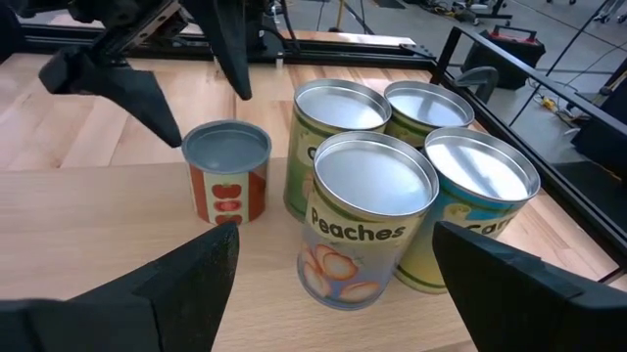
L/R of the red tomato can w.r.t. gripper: left
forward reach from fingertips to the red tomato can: 11 cm
